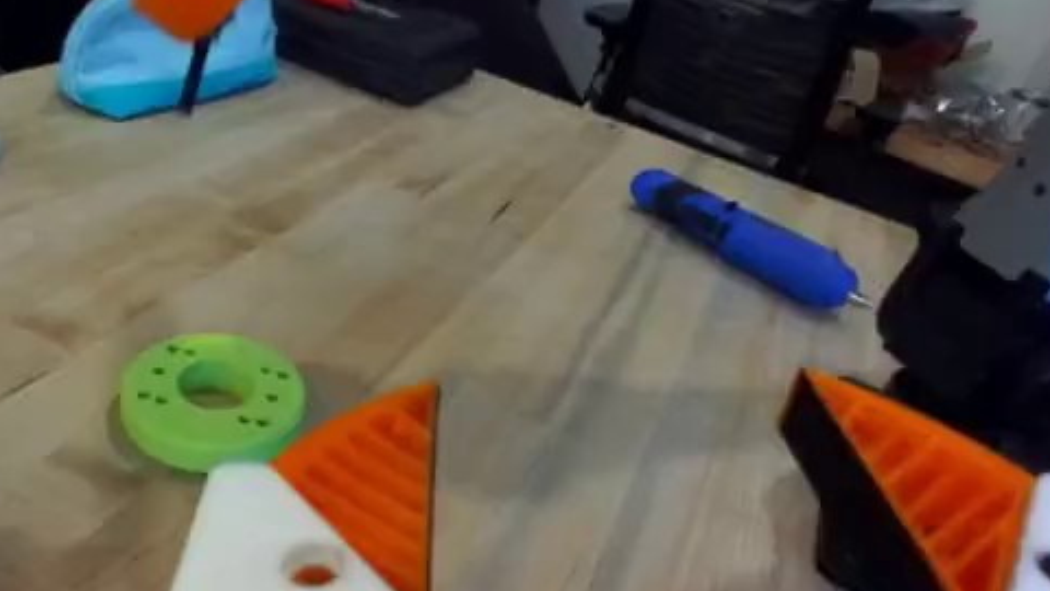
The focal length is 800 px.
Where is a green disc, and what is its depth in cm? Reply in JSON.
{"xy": [211, 388], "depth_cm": 40.9}
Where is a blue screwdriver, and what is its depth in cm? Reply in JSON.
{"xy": [760, 248], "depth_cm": 63.5}
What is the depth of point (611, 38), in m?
1.631
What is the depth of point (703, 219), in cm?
66.8
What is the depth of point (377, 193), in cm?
64.1
